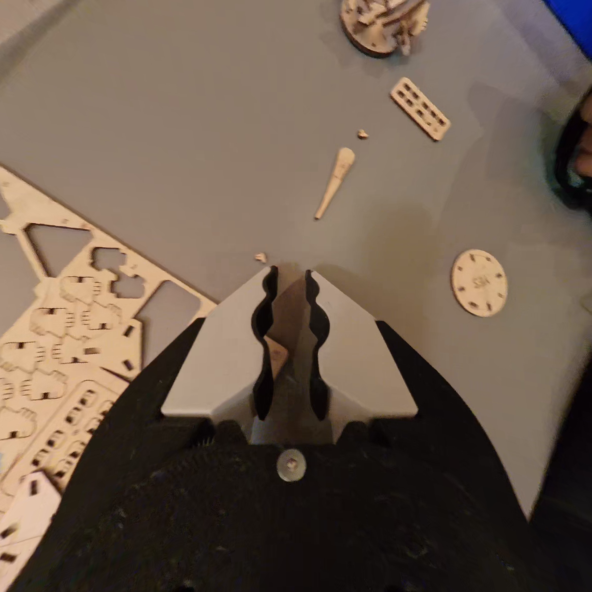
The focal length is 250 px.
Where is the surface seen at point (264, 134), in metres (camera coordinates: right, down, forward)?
(-0.021, -0.108, 0.166)

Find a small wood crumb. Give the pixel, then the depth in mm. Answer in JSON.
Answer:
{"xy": [260, 256], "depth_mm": 154}

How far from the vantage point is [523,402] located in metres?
0.195

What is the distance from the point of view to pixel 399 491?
0.153ft

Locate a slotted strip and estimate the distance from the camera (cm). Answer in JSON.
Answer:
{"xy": [419, 108], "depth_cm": 19.9}

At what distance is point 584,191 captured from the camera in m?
0.221

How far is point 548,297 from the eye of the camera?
0.215 m

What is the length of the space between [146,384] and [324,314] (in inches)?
2.49

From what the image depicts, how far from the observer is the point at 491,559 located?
39mm

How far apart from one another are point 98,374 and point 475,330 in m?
0.247

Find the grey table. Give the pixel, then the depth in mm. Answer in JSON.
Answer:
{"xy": [160, 128], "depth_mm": 149}

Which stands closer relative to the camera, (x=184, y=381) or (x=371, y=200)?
(x=184, y=381)

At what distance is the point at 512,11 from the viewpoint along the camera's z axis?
24.8 cm

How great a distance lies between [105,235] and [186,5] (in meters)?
0.164

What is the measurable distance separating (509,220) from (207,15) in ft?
0.905

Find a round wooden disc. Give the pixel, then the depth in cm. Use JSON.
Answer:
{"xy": [479, 287], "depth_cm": 19.4}

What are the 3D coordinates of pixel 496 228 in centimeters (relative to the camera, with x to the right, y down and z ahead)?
(16.9, -5.6, 20.9)

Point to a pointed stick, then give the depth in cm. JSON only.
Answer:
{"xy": [336, 179], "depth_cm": 17.2}

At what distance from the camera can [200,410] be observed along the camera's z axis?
0.064 meters

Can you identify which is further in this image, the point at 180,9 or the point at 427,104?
the point at 427,104

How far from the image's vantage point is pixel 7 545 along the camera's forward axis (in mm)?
107

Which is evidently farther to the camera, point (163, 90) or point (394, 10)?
point (394, 10)

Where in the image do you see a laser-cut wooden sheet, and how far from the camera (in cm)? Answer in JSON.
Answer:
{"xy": [63, 320], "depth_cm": 12.3}
